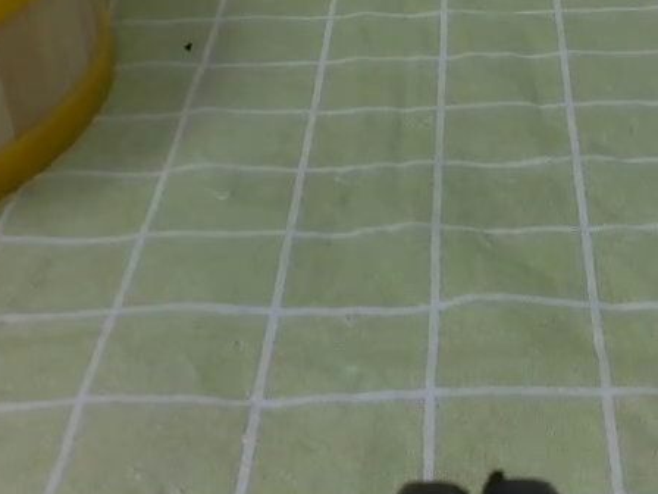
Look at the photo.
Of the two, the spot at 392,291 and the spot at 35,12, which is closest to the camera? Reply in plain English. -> Looking at the spot at 392,291 and the spot at 35,12, what sits nearer the lens is the spot at 392,291.
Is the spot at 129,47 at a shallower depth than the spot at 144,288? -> no
